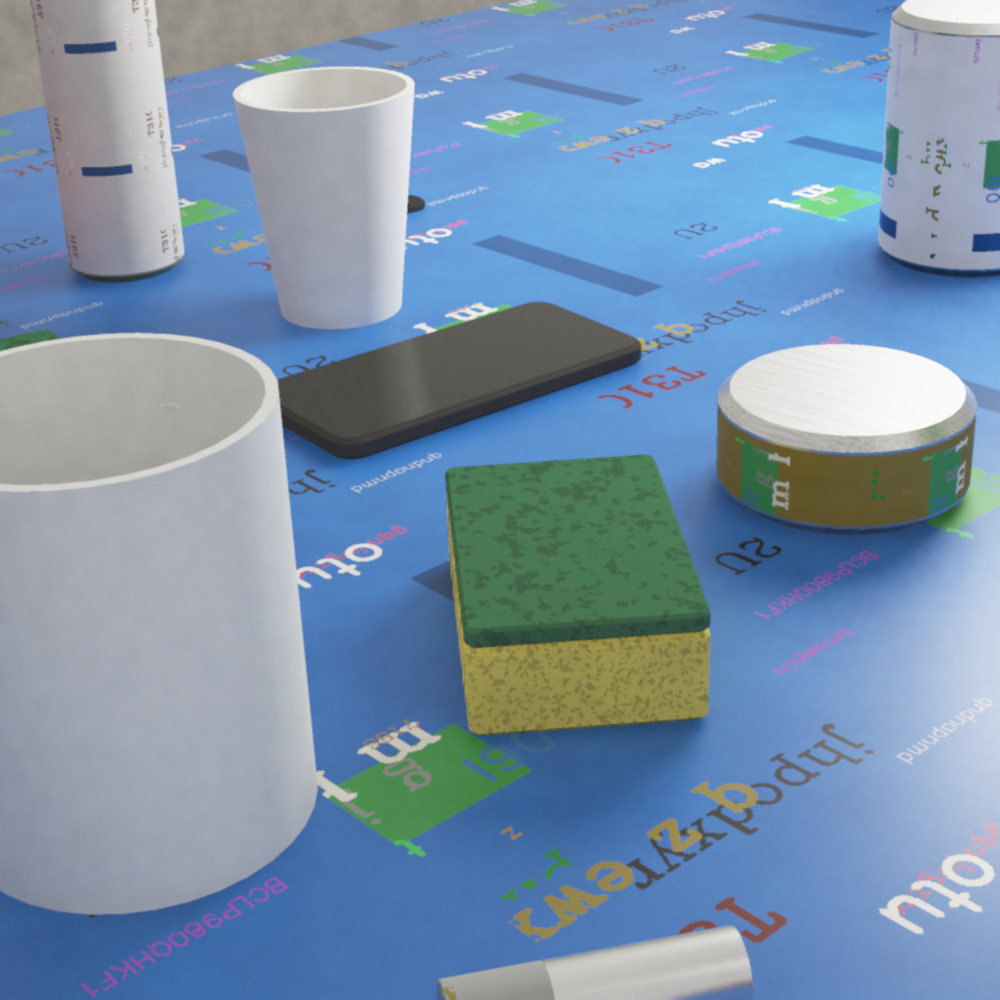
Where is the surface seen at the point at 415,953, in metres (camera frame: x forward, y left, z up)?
(0.412, 0.019, -0.103)

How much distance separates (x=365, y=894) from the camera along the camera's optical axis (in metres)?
0.431

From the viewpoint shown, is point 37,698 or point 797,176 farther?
point 797,176

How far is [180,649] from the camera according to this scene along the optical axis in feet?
1.323

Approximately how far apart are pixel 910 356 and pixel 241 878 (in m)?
0.311

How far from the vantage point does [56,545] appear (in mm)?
384

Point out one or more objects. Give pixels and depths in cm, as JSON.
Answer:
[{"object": "can", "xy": [845, 438], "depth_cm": 56.9}, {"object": "phone", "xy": [449, 378], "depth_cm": 69.2}]

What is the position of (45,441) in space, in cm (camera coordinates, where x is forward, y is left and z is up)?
(46.3, 11.6, 1.5)

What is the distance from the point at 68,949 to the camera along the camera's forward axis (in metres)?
0.417

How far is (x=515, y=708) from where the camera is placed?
0.484m

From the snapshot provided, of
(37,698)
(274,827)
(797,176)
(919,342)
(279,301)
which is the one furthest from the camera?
(797,176)

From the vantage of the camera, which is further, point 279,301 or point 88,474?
point 279,301

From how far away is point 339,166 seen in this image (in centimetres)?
72.6

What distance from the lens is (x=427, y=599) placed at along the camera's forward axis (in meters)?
0.557

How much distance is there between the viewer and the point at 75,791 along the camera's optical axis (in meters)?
0.412

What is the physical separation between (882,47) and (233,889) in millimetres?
905

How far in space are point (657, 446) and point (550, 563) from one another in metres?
0.157
